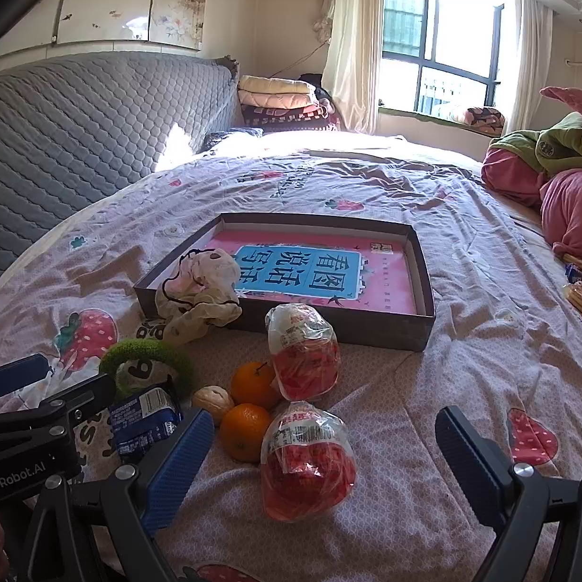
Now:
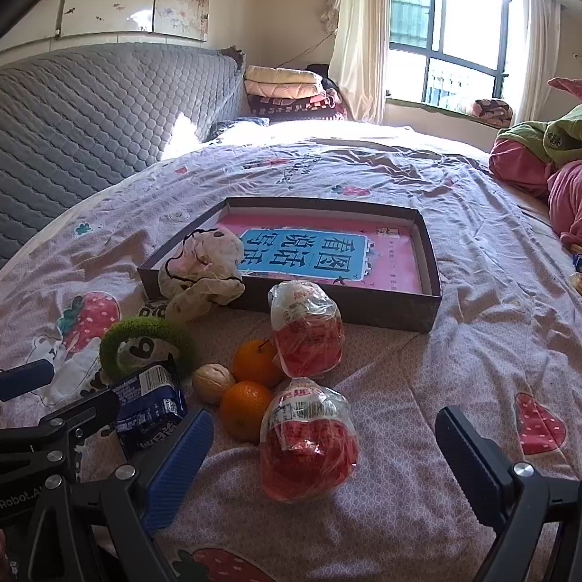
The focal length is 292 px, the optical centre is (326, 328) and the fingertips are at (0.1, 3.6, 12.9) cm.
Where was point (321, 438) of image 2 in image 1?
[320, 461]
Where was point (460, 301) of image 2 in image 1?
[453, 318]
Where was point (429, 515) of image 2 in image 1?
[425, 530]
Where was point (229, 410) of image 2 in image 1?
[229, 432]
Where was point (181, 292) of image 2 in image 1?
[179, 315]
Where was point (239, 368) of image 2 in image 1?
[238, 390]
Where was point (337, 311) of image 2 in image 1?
[333, 334]
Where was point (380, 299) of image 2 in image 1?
[375, 319]
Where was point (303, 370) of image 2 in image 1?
[301, 393]
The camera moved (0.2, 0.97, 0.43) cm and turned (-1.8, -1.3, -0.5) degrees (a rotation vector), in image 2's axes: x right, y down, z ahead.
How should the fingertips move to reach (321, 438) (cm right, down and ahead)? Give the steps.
Same point in image 1: (320, 461)
Lens distortion: too large to triangulate
Depth: about 13.7 cm
Right of the camera: about -0.3 cm
Down from the camera: about 5.4 cm
Offset = (right, down, depth) - fingertips = (-0.3, 5.4, 13.7) - (0.1, 3.6, 12.9) = (-0.4, 1.8, 0.8) cm
Would closing now pinch that exact spot? no
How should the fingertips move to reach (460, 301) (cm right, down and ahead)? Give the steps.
Same point in image 1: (453, 318)
Lens distortion: small
With the camera's turn undone = (453, 318) rotated by (1.8, 1.3, 0.5) degrees = (461, 310)
Disparity in y = 310 - 301 = 9 px, too small to triangulate
Depth: about 28.4 cm
Right of the camera: about 14.1 cm
Down from the camera: about -2.9 cm
Offset = (right, down, depth) - fingertips = (14.1, -2.9, 28.4) - (0.1, 3.6, 12.9) = (14.0, -6.5, 15.5) cm
Would closing now pinch that exact spot? no
